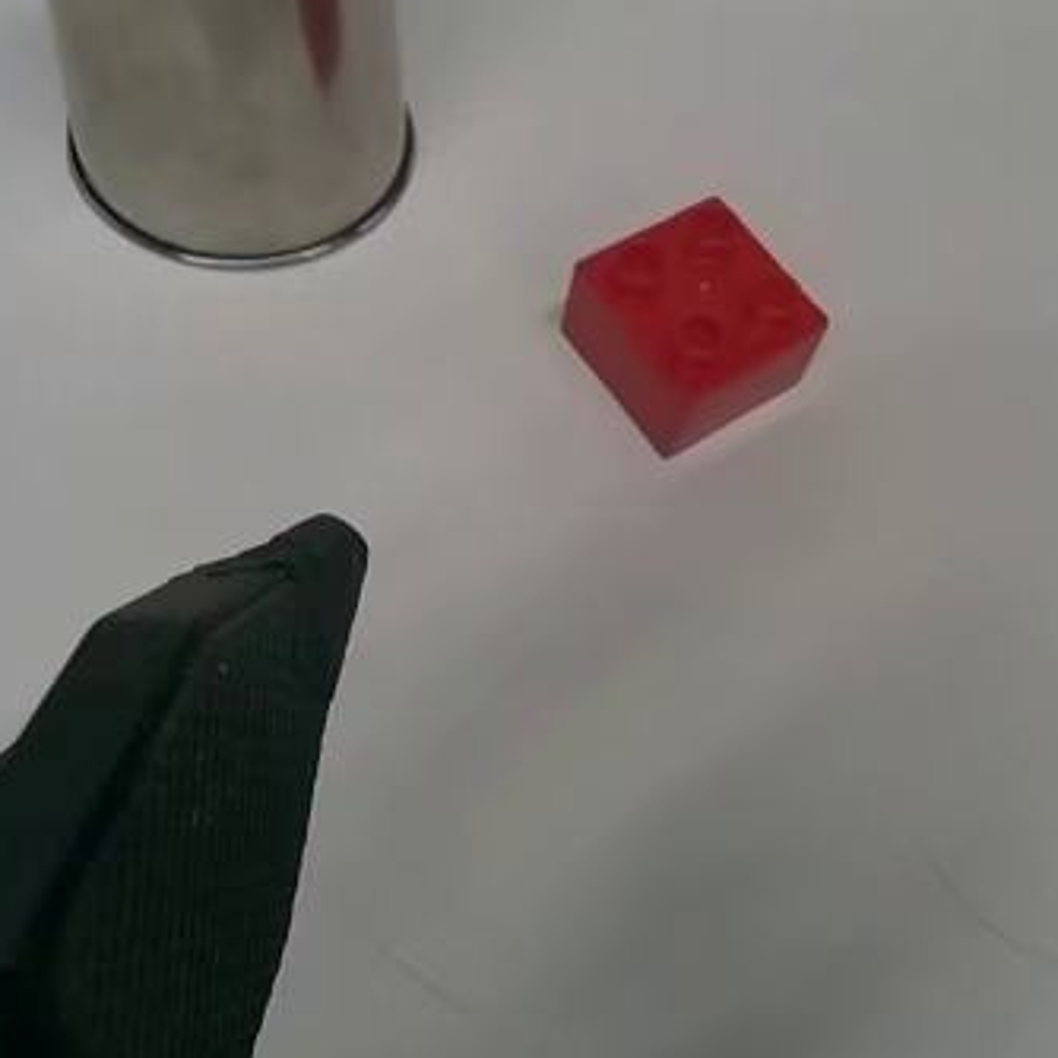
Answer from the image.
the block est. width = 4 cm
